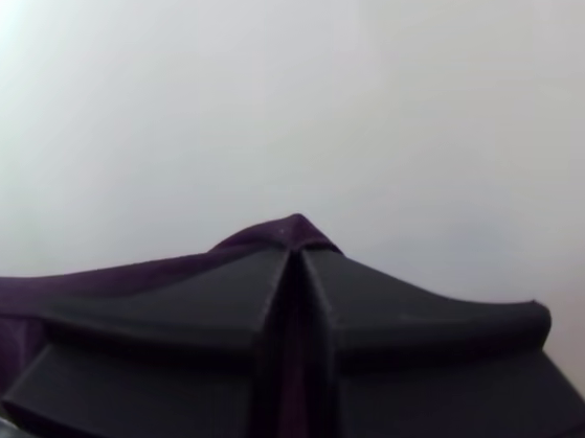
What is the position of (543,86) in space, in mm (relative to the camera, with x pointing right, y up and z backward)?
(237, 114, -260)

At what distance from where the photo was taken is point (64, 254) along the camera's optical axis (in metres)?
0.570

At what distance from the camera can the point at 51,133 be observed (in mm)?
487

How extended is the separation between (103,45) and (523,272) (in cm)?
59.3

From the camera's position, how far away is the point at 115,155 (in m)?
0.450

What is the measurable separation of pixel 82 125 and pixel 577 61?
628mm

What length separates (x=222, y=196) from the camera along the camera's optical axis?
41.2 centimetres

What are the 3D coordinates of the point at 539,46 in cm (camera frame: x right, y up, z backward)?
(23.3, 15.0, -24.8)

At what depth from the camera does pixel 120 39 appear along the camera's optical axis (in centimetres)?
38.8

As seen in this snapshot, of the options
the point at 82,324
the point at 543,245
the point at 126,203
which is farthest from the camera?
the point at 126,203

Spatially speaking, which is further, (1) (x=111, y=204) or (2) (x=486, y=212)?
(1) (x=111, y=204)

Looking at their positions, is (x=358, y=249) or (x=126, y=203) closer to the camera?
(x=358, y=249)

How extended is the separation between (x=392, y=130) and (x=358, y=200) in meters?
0.079

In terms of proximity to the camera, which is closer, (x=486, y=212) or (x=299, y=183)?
(x=486, y=212)

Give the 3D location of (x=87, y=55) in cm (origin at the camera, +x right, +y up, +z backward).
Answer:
(-29.8, 22.0, -41.5)

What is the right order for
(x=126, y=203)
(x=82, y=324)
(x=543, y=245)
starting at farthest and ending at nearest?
(x=126, y=203) > (x=543, y=245) > (x=82, y=324)

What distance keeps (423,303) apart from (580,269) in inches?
15.46

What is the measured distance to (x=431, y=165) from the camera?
1.065 feet

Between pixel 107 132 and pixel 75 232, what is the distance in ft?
0.676

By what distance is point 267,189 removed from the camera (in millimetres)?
390

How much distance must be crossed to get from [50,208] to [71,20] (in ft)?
1.076

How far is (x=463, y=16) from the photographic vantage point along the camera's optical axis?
0.860ft

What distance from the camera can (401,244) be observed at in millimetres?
363
